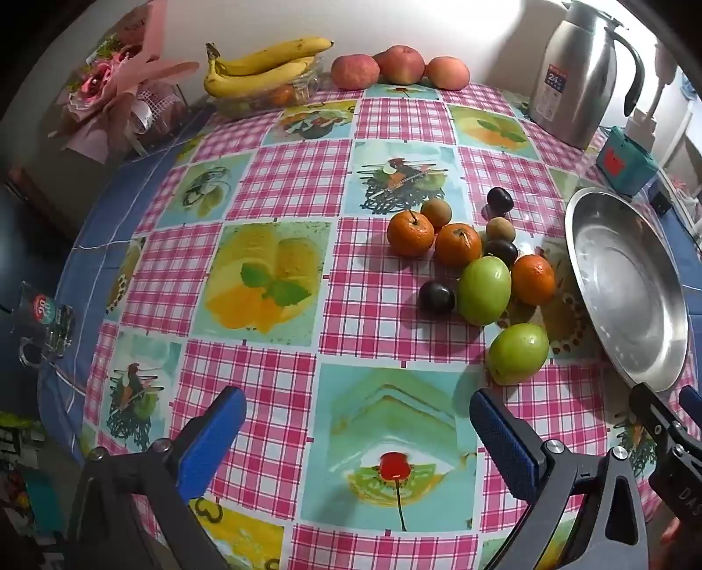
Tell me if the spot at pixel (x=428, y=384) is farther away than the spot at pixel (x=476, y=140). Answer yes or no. No.
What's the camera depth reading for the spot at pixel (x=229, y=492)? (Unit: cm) 15.2
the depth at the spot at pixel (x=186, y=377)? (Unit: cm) 19.2
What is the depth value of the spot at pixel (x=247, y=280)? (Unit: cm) 22.1
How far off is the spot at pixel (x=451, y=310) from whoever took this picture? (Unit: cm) 18.7
